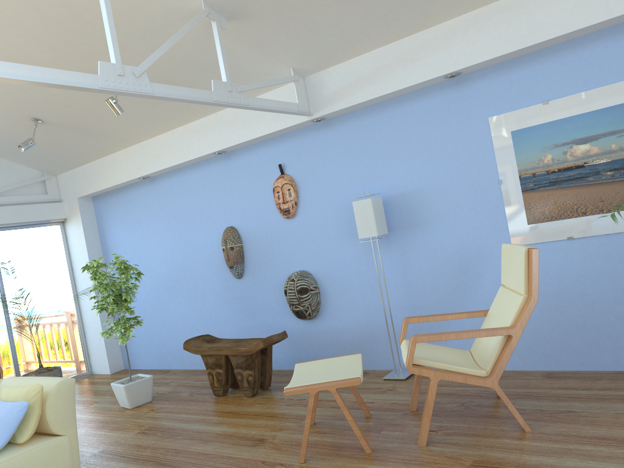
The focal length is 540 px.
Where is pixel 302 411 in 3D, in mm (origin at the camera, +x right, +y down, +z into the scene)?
(-69, 1294, 3937)

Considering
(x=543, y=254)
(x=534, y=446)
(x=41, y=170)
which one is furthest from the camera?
(x=41, y=170)

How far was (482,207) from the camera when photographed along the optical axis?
13.0ft

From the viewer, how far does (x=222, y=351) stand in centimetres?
464

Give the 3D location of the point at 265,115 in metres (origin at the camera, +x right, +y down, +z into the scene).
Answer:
(-0.41, -1.05, 4.79)

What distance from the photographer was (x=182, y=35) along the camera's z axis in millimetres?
3446

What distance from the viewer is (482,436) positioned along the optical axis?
2.97 m

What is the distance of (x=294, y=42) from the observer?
4062mm

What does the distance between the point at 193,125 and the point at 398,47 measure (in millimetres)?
2262

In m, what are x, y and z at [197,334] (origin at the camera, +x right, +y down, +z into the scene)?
(-1.26, 1.11, 5.94)

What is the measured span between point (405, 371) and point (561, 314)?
1.29 metres

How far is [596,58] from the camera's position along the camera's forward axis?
3452mm

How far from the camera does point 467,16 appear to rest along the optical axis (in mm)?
3691

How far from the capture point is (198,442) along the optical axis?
371cm

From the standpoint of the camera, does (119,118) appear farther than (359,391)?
Yes

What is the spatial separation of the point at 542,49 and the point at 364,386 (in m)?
2.76

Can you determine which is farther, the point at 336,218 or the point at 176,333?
the point at 176,333

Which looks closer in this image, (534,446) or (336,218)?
(534,446)

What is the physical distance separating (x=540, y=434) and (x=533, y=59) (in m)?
2.40

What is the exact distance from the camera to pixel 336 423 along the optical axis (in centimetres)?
358

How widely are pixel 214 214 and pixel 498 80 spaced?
3050mm

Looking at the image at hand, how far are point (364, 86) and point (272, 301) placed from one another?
2.23 metres

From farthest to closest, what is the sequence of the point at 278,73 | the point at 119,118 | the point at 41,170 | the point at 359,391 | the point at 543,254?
the point at 41,170 > the point at 119,118 > the point at 278,73 > the point at 359,391 > the point at 543,254
